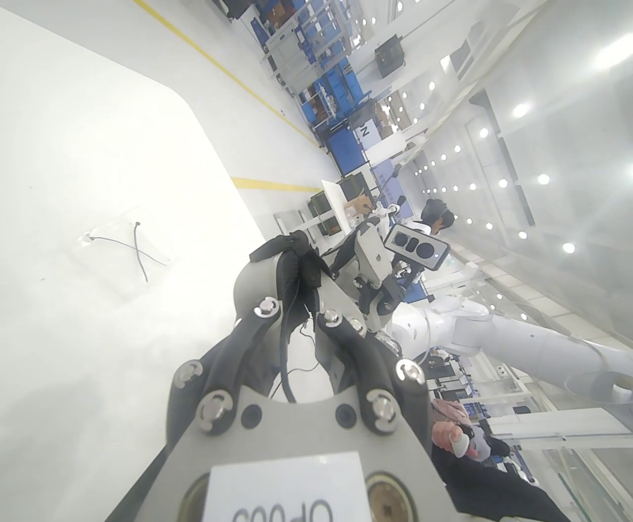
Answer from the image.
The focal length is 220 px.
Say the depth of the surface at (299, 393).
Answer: Around 1.575 m.
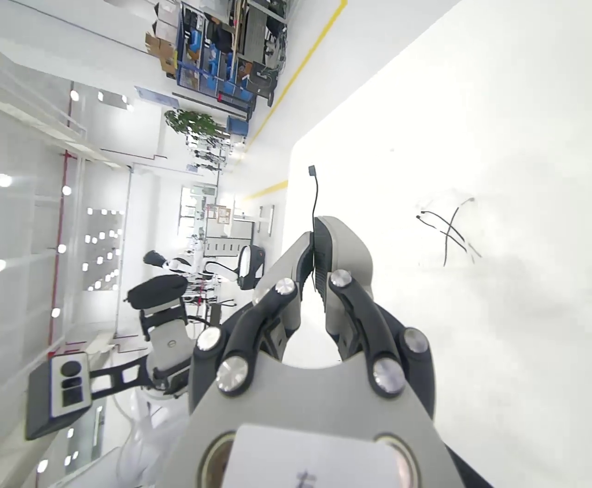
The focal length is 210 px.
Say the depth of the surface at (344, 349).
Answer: Around 0.085 m.
